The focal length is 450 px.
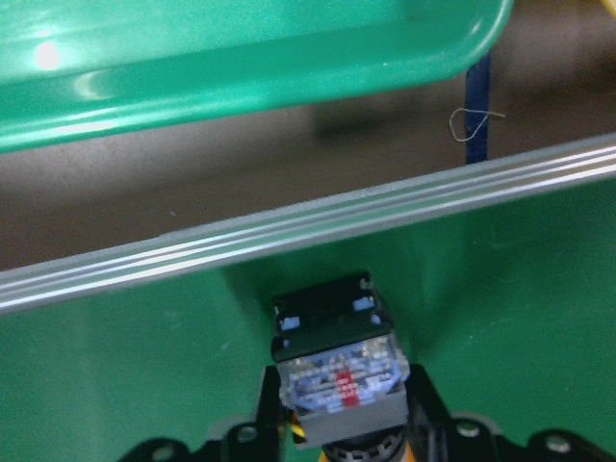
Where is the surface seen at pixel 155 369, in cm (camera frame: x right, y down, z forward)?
(-6.2, 5.5, 17.9)

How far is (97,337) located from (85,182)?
6.6 centimetres

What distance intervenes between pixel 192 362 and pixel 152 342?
18mm

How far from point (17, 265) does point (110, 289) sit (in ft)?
0.33

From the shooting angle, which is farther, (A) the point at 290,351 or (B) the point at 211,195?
(B) the point at 211,195

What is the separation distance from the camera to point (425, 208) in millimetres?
137

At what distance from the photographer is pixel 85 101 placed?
0.16 m

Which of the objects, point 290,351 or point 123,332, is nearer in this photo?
point 290,351

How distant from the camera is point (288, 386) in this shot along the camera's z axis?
0.14 metres

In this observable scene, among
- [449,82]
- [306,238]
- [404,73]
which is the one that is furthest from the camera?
[449,82]

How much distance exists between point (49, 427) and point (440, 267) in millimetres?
175

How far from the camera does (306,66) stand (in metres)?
0.16

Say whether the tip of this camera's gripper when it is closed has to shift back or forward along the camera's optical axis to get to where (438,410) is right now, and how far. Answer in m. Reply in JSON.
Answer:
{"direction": "back", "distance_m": 0.040}

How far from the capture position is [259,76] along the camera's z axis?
159 millimetres

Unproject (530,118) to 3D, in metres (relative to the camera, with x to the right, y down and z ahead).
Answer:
(0.097, -0.049, 0.197)

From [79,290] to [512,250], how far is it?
0.15 metres

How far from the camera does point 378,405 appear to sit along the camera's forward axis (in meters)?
0.13

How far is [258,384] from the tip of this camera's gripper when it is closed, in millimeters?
37

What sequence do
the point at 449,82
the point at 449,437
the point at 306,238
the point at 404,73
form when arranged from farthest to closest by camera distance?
1. the point at 449,82
2. the point at 404,73
3. the point at 306,238
4. the point at 449,437

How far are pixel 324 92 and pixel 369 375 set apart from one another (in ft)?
0.32

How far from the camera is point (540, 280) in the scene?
172mm

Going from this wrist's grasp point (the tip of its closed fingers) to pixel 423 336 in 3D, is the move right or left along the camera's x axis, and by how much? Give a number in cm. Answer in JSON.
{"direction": "right", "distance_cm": 3.4}

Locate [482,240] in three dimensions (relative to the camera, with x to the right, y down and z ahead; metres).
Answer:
(0.063, 0.003, 0.165)

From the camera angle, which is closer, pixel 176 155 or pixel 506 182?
pixel 506 182

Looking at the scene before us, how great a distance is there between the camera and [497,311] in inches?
6.95

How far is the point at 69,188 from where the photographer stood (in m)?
0.19

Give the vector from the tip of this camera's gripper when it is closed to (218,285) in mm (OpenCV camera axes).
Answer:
(-46, -37, 7)
